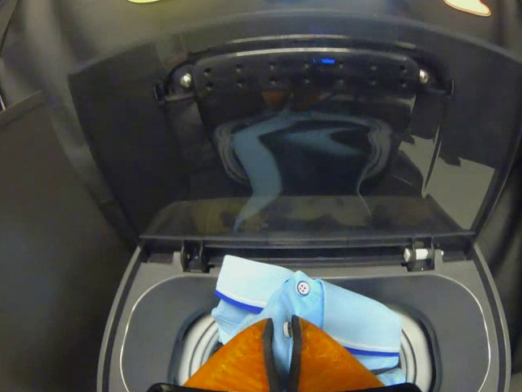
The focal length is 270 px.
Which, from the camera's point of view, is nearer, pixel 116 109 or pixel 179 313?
pixel 116 109

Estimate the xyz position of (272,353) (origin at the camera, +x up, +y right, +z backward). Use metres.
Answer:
(-0.076, 0.003, -0.094)

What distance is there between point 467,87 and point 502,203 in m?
0.93

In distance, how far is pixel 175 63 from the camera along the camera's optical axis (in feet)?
0.49

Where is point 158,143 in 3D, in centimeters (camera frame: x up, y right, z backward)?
(4.7, -8.1, -19.5)

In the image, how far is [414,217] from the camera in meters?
0.21

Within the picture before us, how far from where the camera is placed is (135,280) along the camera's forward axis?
24.8 cm

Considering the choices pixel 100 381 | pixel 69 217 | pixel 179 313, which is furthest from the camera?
pixel 179 313

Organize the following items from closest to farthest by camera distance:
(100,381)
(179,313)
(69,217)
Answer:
(100,381) < (69,217) < (179,313)

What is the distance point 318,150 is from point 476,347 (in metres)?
0.26

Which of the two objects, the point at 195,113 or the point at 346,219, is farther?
the point at 346,219

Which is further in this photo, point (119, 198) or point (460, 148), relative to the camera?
point (119, 198)

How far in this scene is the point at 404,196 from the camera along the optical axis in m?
0.20

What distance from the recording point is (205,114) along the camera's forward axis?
17.6cm

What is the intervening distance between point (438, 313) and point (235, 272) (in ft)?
0.75

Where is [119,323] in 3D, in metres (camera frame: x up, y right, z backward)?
(-0.135, -0.142, -0.203)

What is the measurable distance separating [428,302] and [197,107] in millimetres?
307

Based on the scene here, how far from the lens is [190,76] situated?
15.7cm

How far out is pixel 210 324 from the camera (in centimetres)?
27.1

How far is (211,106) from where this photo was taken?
0.562 ft

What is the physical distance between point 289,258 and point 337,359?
17.3cm

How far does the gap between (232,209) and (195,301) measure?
135 mm

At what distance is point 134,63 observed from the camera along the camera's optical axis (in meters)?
0.15
